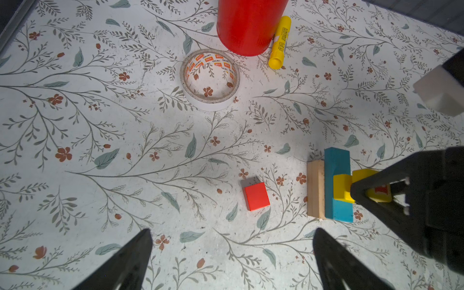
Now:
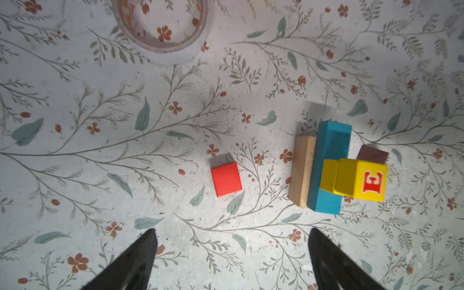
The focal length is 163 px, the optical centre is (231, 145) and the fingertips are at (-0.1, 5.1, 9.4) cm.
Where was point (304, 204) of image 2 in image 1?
[323, 215]
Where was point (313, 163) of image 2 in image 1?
[324, 181]
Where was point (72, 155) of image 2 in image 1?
[136, 177]
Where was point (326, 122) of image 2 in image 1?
[329, 148]
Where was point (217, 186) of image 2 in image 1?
[248, 202]
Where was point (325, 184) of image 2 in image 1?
[337, 195]
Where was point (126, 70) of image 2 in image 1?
[181, 115]
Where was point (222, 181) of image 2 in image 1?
[252, 197]
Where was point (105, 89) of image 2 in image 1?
[165, 128]
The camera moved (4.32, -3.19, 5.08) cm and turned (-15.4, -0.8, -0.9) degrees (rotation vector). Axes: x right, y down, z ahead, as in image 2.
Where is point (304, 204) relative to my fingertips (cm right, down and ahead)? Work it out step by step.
Same point in image 1: (323, 215)
Lens distortion: small
Corrected for the turn = (323, 215) rotated by (15.4, 0.8, 0.9) degrees = (318, 169)
Shift in y = 169 − 204 = -35 px
Pixels from centre = 169 − 145 = 24 px
Depth = (focal length × move down − pixels from centre × move ahead) ÷ shift = (163 × (-3.19) − 24 × 5.08) ÷ (-35) = (-519.97 − 121.92) ÷ (-35) = -641.89 ÷ (-35) = 18.3 cm
Right of the camera ≈ 8.2 cm
Down from the camera ≈ 6.2 cm
From the fingertips = (right, down, depth) − fingertips = (8.2, 6.2, 18.3) − (-0.1, 5.1, 9.4) = (8.3, 1.1, 8.9) cm
Is that point where the fingertips would close? no
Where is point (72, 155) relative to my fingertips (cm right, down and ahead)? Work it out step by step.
Same point in image 1: (136, 177)
Lens distortion: small
Corrected for the turn = (136, 177) rotated by (15.4, 0.8, 0.9) degrees = (140, 131)
Shift in x = 140 − 72 = 68 px
Pixels from centre = 140 − 231 = -91 px
Depth = (focal length × move right − pixels from centre × move ahead) ÷ shift = (163 × 4.32 − (-91) × 5.08) ÷ 68 = (704.16 − (-462.28)) ÷ 68 = 1166.44 ÷ 68 = 17.2 cm
Right of the camera = (x − centre x) × depth ÷ focal length = (72 − 231) × 17.2 ÷ 163 = -16.8 cm
Down from the camera = (y − centre y) × depth ÷ focal length = (155 − 145) × 17.2 ÷ 163 = 1.1 cm
From the fingertips = (right, down, depth) − fingertips = (-16.8, 1.1, 17.2) − (-0.1, 5.1, 9.4) = (-16.7, -4.0, 7.8) cm
Is that point where the fingertips would close? no
